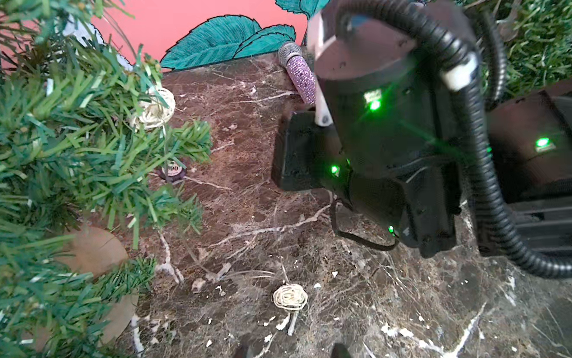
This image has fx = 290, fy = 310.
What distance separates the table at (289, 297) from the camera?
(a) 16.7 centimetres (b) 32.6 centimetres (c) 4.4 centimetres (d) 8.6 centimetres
b

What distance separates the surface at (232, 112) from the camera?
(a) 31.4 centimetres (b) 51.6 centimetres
b

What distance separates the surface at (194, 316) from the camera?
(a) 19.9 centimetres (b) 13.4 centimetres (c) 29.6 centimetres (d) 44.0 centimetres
c

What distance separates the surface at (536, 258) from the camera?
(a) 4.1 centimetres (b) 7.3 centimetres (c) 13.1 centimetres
c

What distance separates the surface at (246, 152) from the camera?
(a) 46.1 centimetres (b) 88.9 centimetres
a

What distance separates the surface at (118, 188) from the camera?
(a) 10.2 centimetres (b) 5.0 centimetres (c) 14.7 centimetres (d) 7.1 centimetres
c

